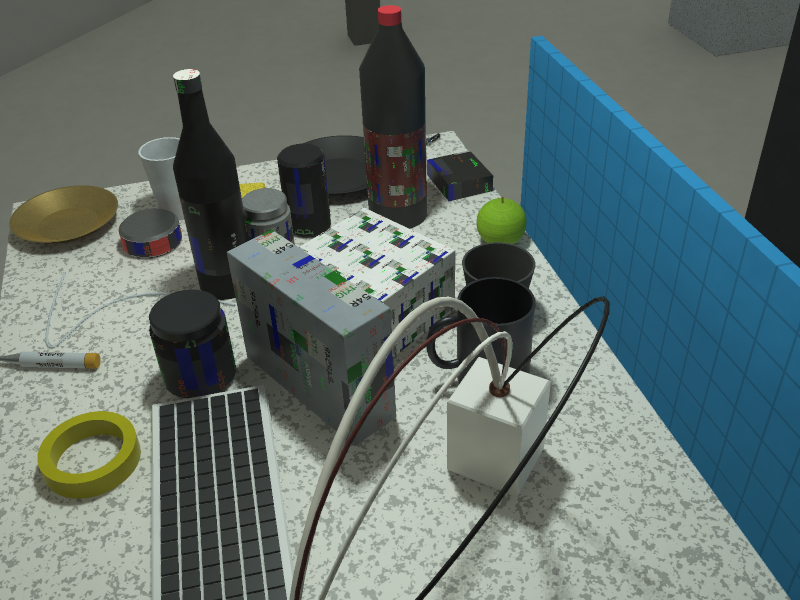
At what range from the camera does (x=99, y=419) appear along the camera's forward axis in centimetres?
94.6

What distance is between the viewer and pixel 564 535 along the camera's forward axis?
2.742 feet

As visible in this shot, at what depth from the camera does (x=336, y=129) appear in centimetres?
323.6

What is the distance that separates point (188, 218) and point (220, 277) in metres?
0.09

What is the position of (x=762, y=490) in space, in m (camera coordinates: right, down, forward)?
(0.438, 0.230, 1.038)

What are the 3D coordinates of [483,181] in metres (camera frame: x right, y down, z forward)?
(0.128, -0.182, 1.319)

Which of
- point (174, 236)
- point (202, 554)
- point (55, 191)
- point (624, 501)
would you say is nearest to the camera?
point (202, 554)

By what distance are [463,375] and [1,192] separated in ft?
8.15

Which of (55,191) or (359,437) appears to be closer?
(359,437)

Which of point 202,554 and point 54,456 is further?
point 54,456

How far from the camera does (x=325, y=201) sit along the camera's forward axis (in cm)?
123.4

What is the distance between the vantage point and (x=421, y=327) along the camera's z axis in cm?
106.6

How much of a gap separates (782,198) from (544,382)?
1423 millimetres

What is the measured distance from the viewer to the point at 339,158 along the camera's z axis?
142.7 centimetres

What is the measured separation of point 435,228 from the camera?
49.66 inches

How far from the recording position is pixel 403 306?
1.01 m

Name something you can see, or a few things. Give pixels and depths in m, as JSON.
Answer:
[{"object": "bottle", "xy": [394, 123], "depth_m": 1.153}]

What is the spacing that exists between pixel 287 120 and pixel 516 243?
7.390 ft
